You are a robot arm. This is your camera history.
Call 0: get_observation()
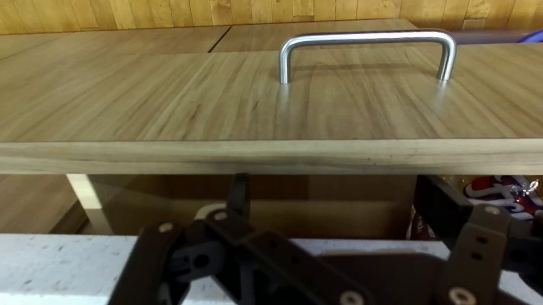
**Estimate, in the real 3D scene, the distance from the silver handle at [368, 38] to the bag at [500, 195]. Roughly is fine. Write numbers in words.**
Nineteen centimetres

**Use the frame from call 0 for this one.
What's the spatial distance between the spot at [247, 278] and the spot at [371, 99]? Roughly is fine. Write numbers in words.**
Twelve centimetres

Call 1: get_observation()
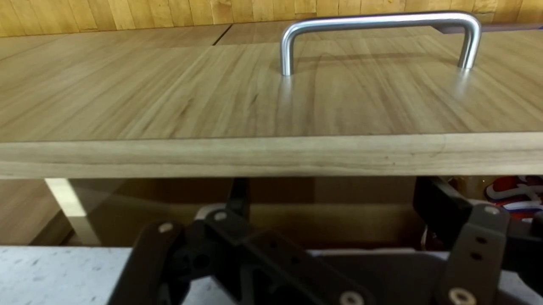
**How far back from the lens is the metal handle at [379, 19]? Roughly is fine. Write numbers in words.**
Sixteen centimetres

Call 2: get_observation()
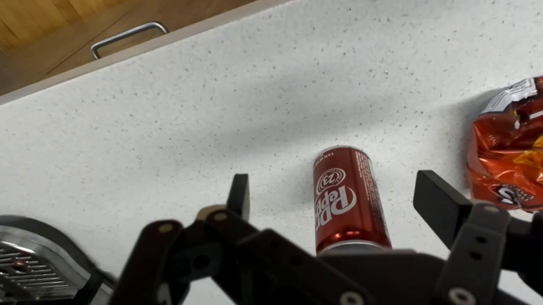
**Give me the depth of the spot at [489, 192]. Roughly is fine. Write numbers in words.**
Twenty-six centimetres

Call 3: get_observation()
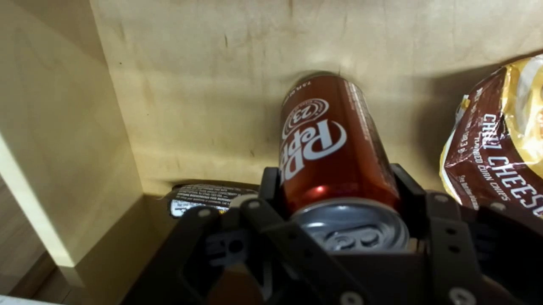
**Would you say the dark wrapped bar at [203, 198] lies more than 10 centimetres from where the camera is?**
Yes

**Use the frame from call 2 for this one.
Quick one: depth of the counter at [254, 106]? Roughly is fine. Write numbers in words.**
Twenty-seven centimetres

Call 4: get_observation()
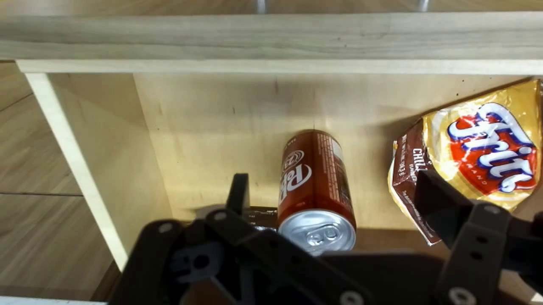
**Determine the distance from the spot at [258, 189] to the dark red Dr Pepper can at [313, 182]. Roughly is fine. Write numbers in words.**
Twelve centimetres

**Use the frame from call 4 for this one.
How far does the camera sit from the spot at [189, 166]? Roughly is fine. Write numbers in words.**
Thirty-two centimetres

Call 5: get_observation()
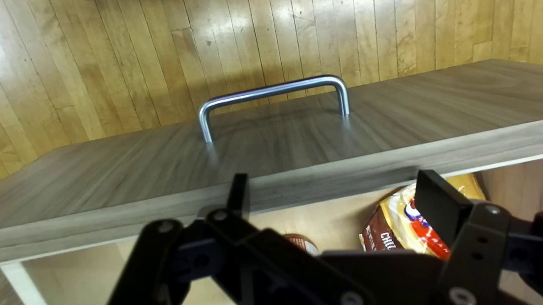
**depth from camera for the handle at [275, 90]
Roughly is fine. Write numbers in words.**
Twenty-two centimetres

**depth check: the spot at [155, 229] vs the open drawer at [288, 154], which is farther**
The open drawer at [288, 154]

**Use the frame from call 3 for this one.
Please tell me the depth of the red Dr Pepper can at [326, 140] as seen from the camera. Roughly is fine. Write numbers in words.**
Fifteen centimetres

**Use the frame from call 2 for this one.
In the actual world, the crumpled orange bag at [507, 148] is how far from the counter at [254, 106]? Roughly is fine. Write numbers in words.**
Twenty centimetres

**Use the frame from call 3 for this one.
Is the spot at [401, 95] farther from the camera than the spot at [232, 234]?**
Yes

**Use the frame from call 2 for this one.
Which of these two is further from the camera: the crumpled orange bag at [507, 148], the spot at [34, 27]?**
The spot at [34, 27]

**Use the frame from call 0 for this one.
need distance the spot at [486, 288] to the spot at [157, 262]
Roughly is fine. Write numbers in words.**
Eight centimetres

